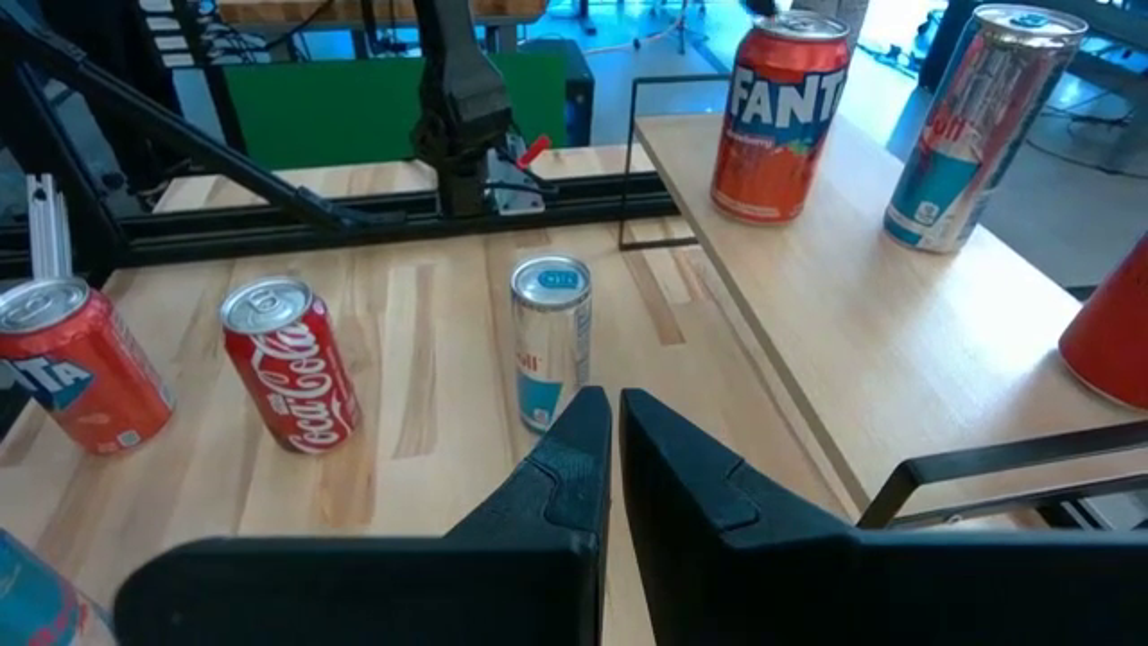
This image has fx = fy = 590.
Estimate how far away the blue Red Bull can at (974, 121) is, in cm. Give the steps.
Physical size ≈ 5.0 cm
Edges: (935, 99), (1017, 146)
Apparent size = sqrt((1017 - 935)^2 + (146 - 99)^2) = 95 px
Depth = focal length * physical size / apparent size = 590 * 5.0 / 95 = 31.1 cm
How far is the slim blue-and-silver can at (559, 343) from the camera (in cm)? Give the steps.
Physical size ≈ 4.8 cm
Edges: (515, 343), (589, 343)
Apparent size = 589 - 515 = 74 px
Depth = focal length * physical size / apparent size = 590 * 4.8 / 74 = 38.3 cm
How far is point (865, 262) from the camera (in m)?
0.366
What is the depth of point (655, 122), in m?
0.521
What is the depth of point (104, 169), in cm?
233.9
